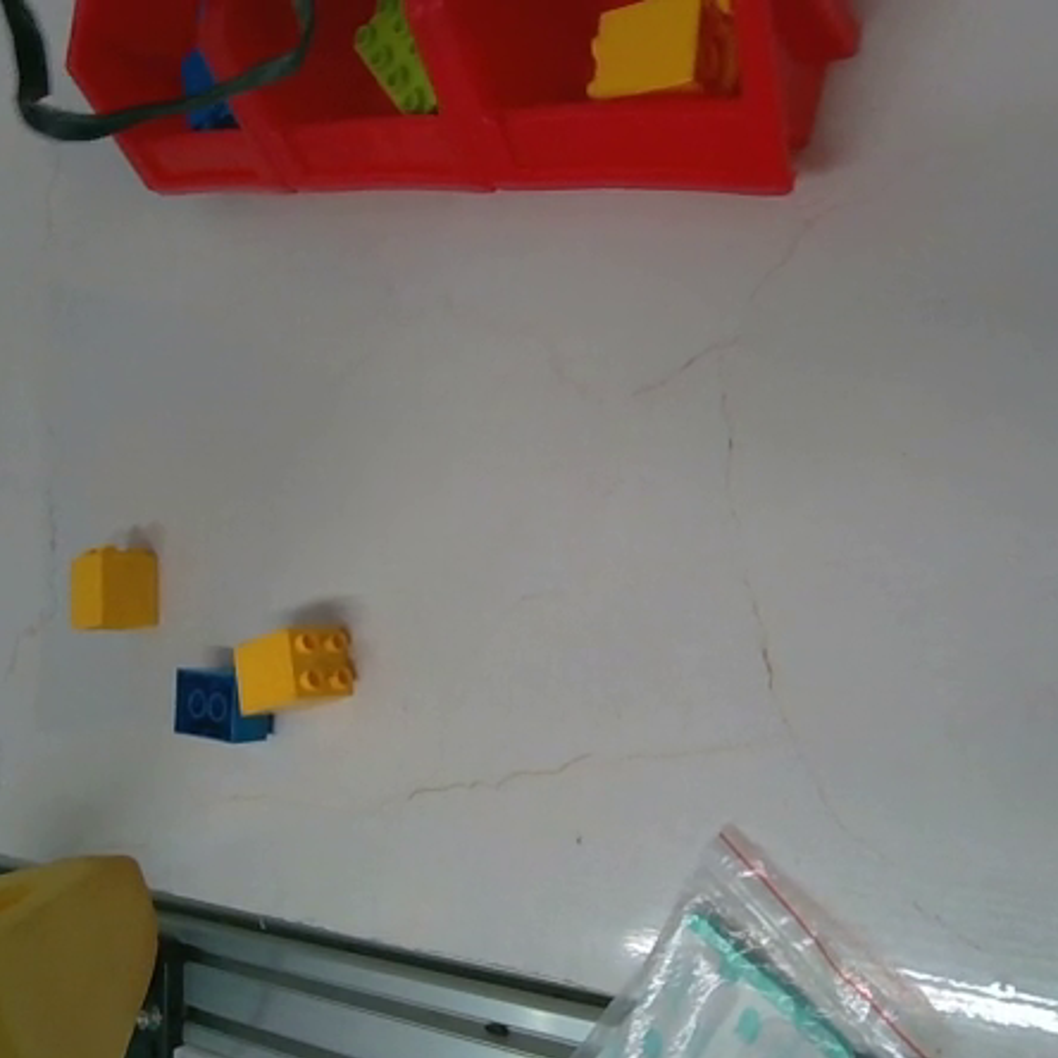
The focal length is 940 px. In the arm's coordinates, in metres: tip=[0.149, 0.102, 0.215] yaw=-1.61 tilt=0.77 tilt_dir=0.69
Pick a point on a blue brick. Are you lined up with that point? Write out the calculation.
Blue brick: pixel (215, 711)
Where the gripper would land if lowered straight down: (1003, 738)
Gap right in the picture ≈ -0.340 m
Gap up in the picture ≈ -0.006 m (measured in the arm's xy plane; from this camera angle, the point appears above the landing spot)
Picture right, in the arm's axes = (cos(yaw), sin(yaw)) = (cos(-1.61), sin(-1.61)) = (-0.039, -0.999)
Picture up, in the arm's axes = (-sin(yaw), cos(yaw)) = (0.999, -0.039)
Move = gap right × picture right + gap up × picture up = -0.340 × (-0.039, -0.999) + (-0.006) × (0.999, -0.039) = (0.007, 0.340) m
Goal = tip + move = (0.149, 0.102) + (0.007, 0.340) = (0.156, 0.442) m
Length of the move = √(0.007² + 0.340²) = 0.340 m
Lined up (within 0.02 m)? 0.340 ≥ 0.02, so no
